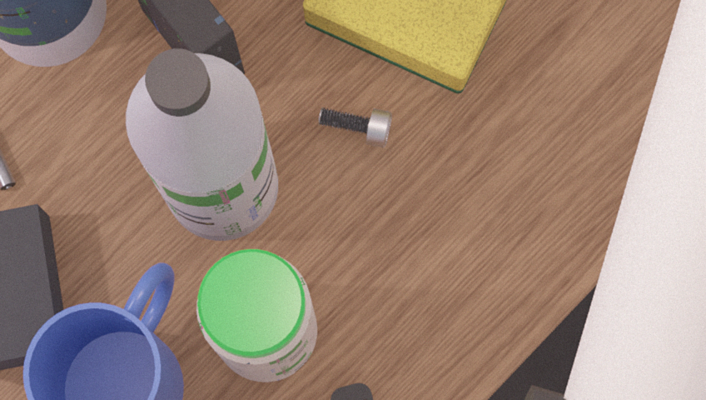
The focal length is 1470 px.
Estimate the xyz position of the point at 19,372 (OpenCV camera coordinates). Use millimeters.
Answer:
(-201, 104, 885)

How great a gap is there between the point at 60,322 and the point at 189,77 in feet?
0.59

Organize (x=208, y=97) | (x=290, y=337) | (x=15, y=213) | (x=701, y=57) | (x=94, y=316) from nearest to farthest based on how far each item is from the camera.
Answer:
(x=701, y=57), (x=208, y=97), (x=290, y=337), (x=94, y=316), (x=15, y=213)

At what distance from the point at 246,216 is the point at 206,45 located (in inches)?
4.02

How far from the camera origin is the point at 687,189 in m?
0.46

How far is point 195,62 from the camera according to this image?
0.70 m

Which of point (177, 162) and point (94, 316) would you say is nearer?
point (177, 162)

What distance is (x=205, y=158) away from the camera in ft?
2.43

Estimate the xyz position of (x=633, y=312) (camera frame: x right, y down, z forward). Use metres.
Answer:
(0.090, 0.036, 0.472)

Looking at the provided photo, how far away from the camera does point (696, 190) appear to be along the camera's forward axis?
46.3 centimetres

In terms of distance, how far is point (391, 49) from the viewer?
35.32 inches

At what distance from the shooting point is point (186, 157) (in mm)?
738

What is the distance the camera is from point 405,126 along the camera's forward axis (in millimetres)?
917

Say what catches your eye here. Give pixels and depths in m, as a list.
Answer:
- bottle (204, 143): 0.732 m
- jar (257, 315): 0.771 m

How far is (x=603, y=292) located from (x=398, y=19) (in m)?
0.44

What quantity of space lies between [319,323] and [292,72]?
160 mm

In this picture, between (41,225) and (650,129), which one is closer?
(650,129)

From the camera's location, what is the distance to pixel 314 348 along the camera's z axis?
2.908 feet
